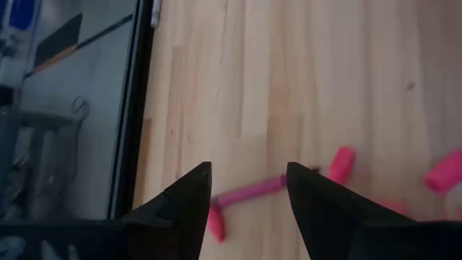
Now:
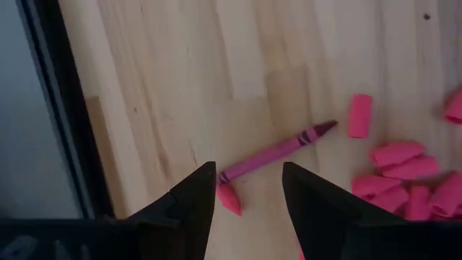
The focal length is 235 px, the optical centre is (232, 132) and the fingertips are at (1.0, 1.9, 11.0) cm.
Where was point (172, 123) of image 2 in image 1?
[192, 146]
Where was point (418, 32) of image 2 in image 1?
[403, 99]
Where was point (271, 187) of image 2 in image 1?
[255, 221]
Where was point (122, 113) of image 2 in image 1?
[162, 133]
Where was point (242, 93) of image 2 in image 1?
[248, 130]
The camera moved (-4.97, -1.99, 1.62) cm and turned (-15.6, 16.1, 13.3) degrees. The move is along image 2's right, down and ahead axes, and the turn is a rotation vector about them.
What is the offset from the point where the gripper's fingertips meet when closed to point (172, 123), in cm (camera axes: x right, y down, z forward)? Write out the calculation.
Match in image 1: (192, 146)
Lens distortion: small
Without the rotation = (192, 146) rotated by (15.6, -16.1, -13.3) degrees = (115, 98)
Shift in x = 115 - 172 = -57 px
Pixels from centre = 115 - 232 = -117 px
Depth = (focal length * move right - pixels from centre * move ahead) / shift = (235 * (-4.97) - (-117) * 1.62) / (-57) = (-1167.95 - (-189.54)) / (-57) = -978.41 / (-57) = 17.2 cm
Right of the camera = (x - centre x) * depth / focal length = (172 - 232) * 17.2 / 235 = -4.4 cm
Down from the camera = (y - centre y) * depth / focal length = (123 - 132) * 17.2 / 235 = -0.7 cm
From the fingertips = (right, down, depth) - fingertips = (-4.4, -0.7, 17.2) - (1.0, 1.9, 11.0) = (-5.4, -2.6, 6.2) cm
Between the fingers? no
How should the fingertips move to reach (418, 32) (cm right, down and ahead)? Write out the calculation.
Match in image 1: (403, 99)
Lens distortion: small
Without the rotation = (403, 99) rotated by (15.6, -16.1, -13.3) degrees = (310, 9)
Shift in x = 310 - 418 = -108 px
Pixels from centre = 310 - 232 = 78 px
Depth = (focal length * move right - pixels from centre * move ahead) / shift = (235 * (-4.97) - 78 * 1.62) / (-108) = (-1167.95 - 126.36) / (-108) = -1294.31 / (-108) = 12.0 cm
Right of the camera = (x - centre x) * depth / focal length = (418 - 232) * 12.0 / 235 = 9.5 cm
Down from the camera = (y - centre y) * depth / focal length = (32 - 132) * 12.0 / 235 = -5.1 cm
From the fingertips = (right, down, depth) - fingertips = (9.5, -5.1, 12.0) - (1.0, 1.9, 11.0) = (8.5, -7.0, 1.0) cm
Between the fingers? no
